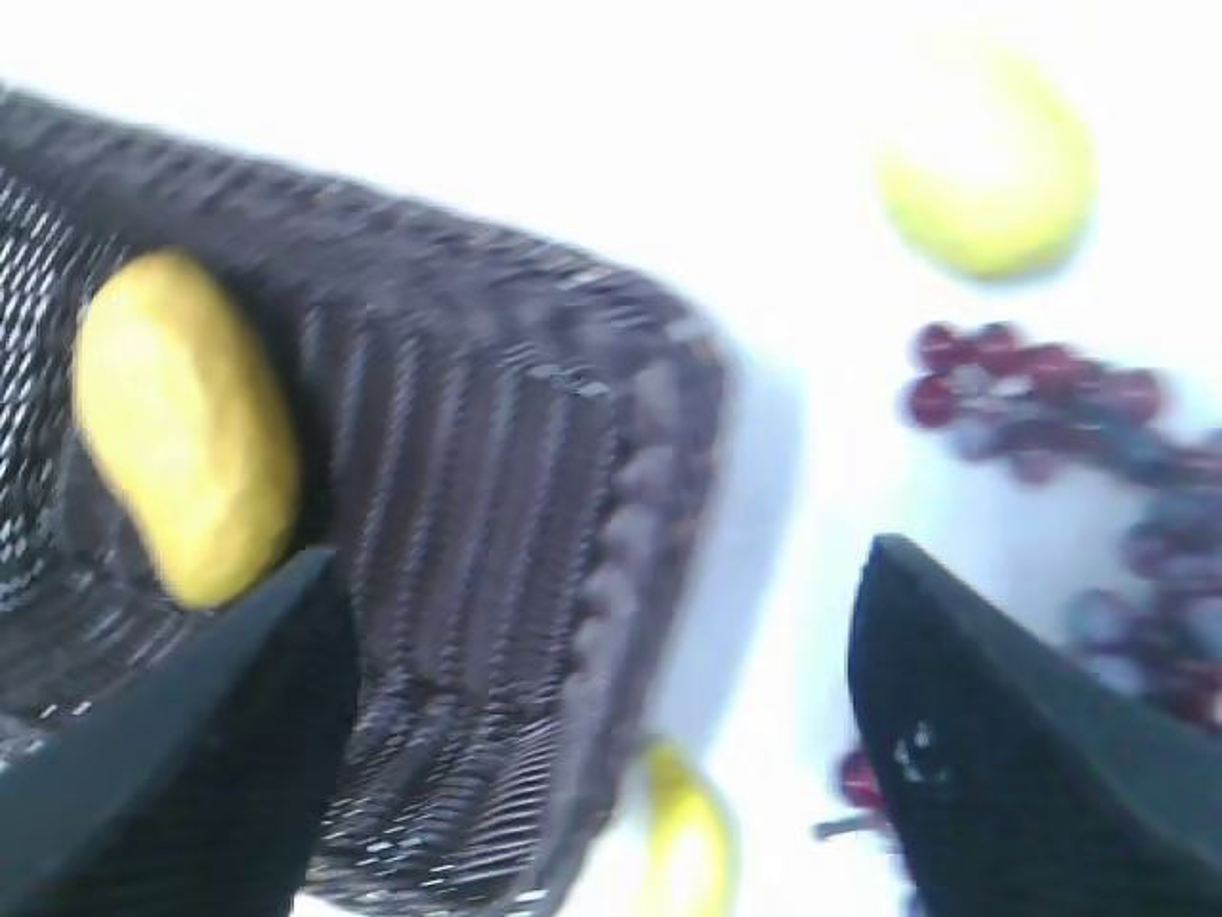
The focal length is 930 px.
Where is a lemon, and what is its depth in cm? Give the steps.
Pixel: (988, 157)
Edge pixels: (882, 103), (1085, 217)
Size in pixels = sqrt((1085 - 882)**2 + (217 - 103)**2) = 233 px
Physical size ~ 7.2 cm
Depth = focal length * physical size / size in pixels = 930 * 7.2 / 233 = 28.7 cm
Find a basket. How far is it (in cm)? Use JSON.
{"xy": [518, 518], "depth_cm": 34.3}
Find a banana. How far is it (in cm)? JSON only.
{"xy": [688, 831], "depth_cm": 34.0}
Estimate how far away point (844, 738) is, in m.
0.332
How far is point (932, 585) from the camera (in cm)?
10.3
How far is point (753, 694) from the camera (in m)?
0.338
